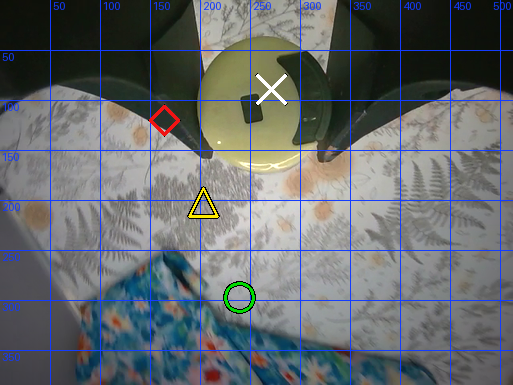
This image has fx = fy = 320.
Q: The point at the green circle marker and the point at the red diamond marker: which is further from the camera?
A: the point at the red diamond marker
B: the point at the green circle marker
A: B
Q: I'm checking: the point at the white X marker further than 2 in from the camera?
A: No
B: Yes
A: B
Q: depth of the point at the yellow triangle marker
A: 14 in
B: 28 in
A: A
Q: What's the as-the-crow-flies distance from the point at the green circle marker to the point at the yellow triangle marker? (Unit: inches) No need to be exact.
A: 5 in
